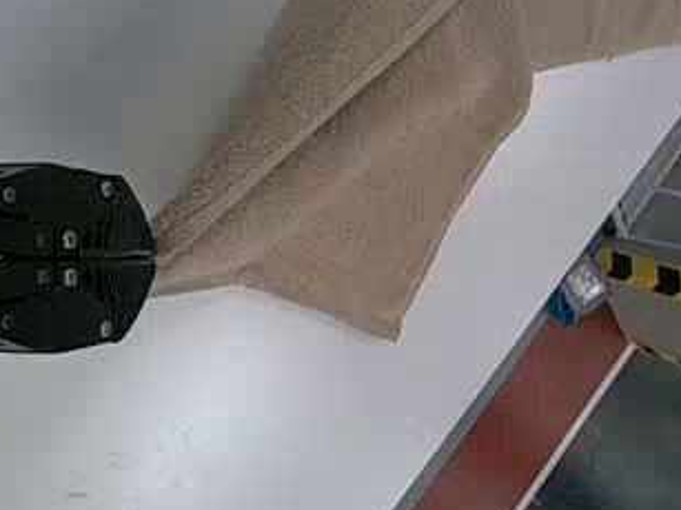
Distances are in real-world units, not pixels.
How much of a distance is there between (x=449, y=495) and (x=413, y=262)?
2.142m

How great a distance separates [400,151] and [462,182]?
72 millimetres

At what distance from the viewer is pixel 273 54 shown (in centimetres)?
30.5

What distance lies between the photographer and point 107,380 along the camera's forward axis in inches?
11.90

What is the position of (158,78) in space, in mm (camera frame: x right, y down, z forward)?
(-105, -102, 272)

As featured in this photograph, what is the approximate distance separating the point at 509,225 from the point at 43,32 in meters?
0.413

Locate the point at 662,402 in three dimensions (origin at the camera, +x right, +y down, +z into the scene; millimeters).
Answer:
(2194, 1010, 3385)

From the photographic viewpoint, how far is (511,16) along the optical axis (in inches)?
15.47

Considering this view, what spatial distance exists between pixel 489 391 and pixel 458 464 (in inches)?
14.45

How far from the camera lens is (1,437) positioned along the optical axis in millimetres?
275

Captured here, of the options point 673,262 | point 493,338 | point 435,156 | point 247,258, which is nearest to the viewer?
point 247,258

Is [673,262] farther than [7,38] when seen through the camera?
Yes

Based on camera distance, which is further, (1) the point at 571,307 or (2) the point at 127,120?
(1) the point at 571,307

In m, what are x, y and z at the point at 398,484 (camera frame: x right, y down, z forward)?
(0.060, 0.242, 0.509)

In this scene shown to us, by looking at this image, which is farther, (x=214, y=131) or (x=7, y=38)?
(x=214, y=131)

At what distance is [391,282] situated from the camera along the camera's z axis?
0.407m

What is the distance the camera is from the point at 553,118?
475mm

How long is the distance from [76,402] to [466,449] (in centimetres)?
214.7

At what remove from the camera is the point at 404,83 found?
0.355 meters

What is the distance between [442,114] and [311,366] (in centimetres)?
23.0

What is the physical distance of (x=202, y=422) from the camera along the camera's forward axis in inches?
13.87

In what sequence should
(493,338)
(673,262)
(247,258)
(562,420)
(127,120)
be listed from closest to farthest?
(127,120) < (247,258) < (493,338) < (673,262) < (562,420)

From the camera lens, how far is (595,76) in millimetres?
494
